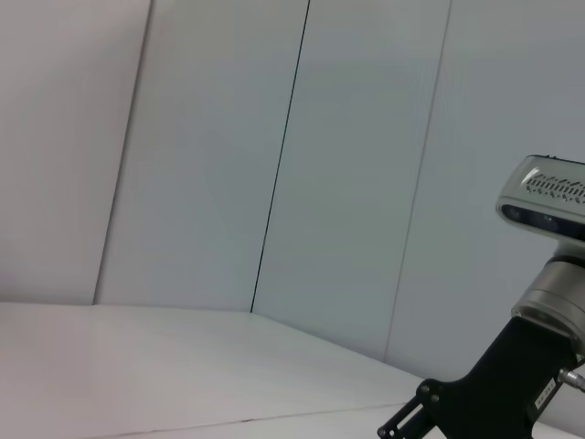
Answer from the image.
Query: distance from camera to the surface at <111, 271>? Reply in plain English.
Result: The z-distance from the camera to the surface at <111, 271> is 110 cm.
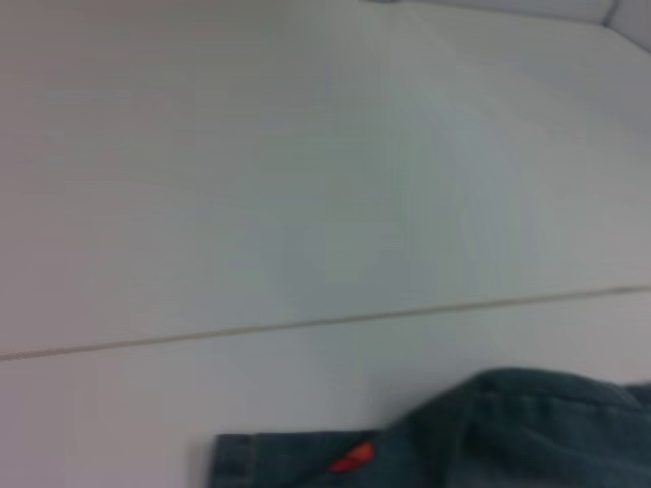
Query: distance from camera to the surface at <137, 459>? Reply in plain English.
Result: The z-distance from the camera to the surface at <137, 459> is 28 cm.
